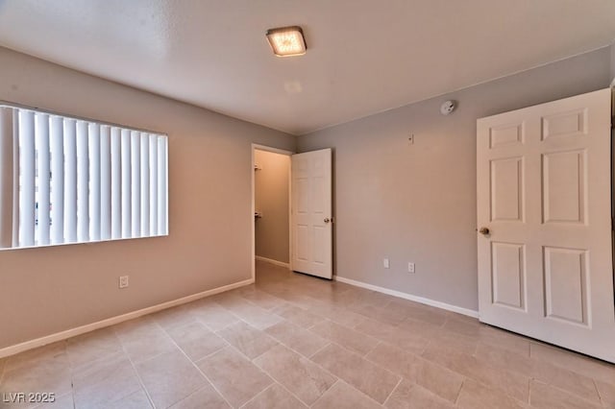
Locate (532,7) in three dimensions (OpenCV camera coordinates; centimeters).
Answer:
(143, -125, 151)

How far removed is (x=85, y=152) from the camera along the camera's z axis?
85.9 inches

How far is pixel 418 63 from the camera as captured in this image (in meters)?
2.09

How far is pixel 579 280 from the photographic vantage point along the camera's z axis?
1.86 metres

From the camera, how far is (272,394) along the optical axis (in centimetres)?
148

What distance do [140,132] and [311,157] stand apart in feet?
7.52

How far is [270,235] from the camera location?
486 centimetres

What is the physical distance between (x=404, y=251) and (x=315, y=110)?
2.15m

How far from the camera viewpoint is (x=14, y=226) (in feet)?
6.17

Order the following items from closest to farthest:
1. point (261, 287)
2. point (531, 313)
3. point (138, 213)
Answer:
point (531, 313) → point (138, 213) → point (261, 287)

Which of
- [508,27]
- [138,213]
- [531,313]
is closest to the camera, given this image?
[508,27]

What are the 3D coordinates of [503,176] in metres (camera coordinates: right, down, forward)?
(1.82, -0.26, 2.21)

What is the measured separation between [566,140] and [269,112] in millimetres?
2992

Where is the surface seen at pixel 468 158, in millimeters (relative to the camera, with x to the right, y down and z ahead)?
(1702, -483, 2518)

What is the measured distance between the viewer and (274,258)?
188 inches

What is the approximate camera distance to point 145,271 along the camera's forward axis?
257 centimetres

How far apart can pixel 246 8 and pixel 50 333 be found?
300 cm

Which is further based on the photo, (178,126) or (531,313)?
(178,126)

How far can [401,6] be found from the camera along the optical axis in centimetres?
148

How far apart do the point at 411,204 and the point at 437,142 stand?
0.76 metres

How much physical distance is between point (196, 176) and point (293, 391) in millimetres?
2497

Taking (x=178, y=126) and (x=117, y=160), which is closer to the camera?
(x=117, y=160)
